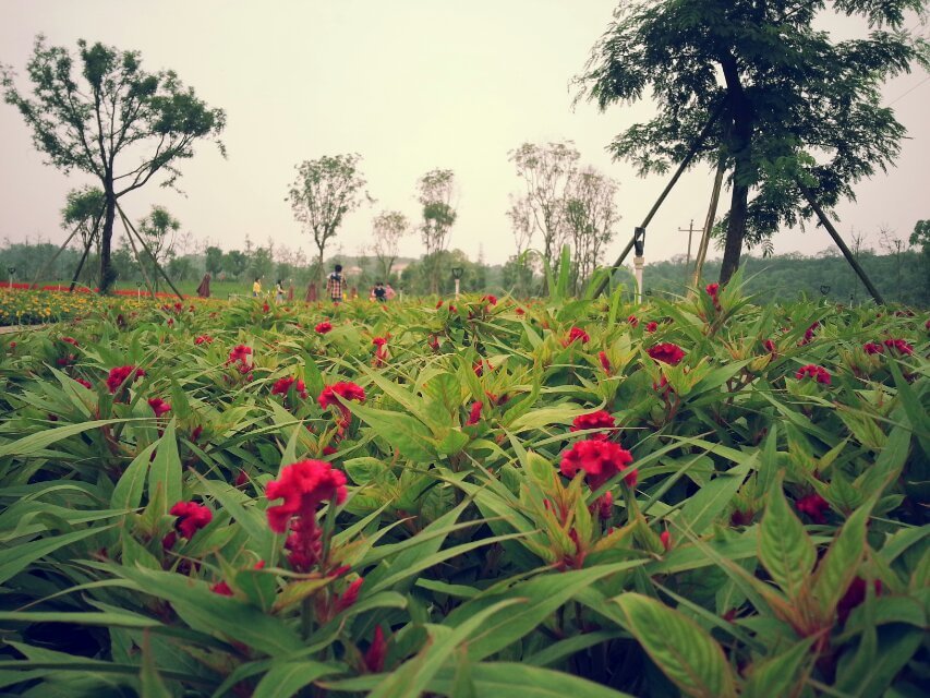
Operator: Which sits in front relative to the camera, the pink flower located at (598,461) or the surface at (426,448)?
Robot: Should be the pink flower located at (598,461).
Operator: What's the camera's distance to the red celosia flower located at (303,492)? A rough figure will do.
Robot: I'd estimate 18 inches.
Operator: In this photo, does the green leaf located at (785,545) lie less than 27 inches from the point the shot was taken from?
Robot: yes
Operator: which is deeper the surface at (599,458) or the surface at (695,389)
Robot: the surface at (695,389)
